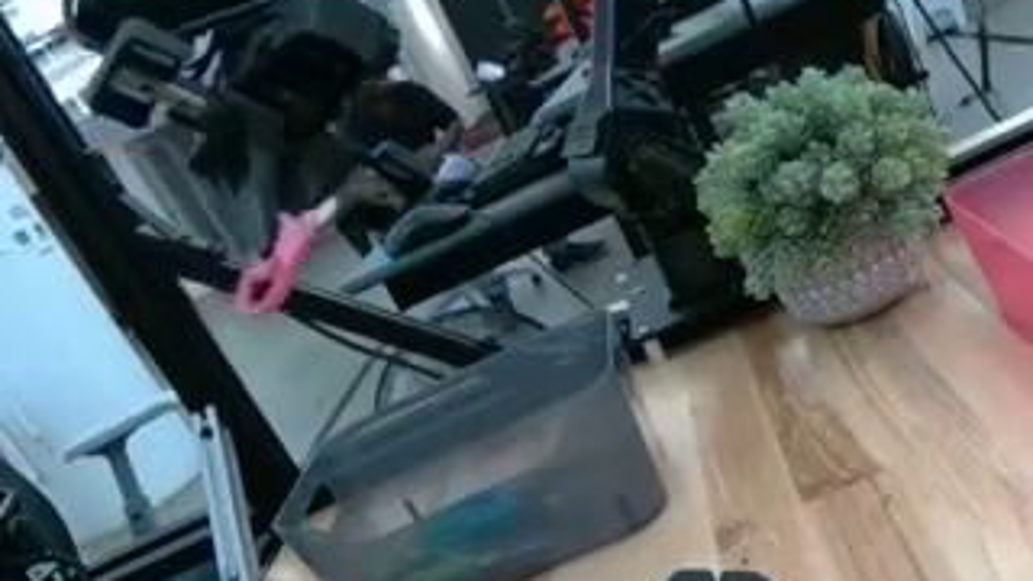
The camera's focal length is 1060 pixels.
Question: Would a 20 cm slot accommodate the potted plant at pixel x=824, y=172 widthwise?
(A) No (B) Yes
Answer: B

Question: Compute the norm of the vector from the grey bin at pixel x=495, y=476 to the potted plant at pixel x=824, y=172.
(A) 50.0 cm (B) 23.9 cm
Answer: B

